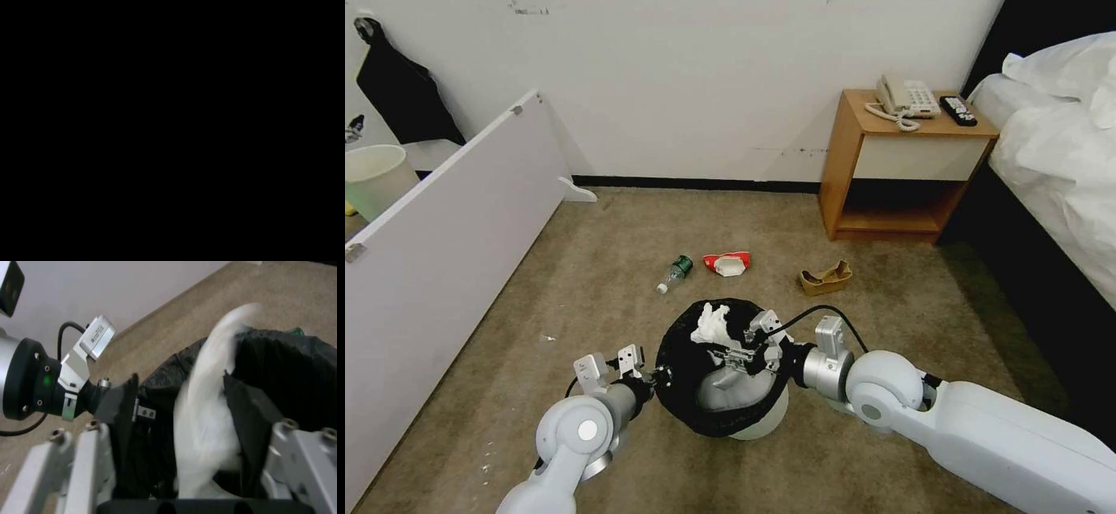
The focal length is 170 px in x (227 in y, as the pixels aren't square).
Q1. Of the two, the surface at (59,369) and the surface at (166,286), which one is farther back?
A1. surface at (166,286)

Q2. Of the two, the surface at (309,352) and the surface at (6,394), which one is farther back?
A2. surface at (6,394)

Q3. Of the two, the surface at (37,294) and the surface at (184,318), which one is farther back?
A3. surface at (184,318)

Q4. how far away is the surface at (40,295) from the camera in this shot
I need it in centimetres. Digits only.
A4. 62.8

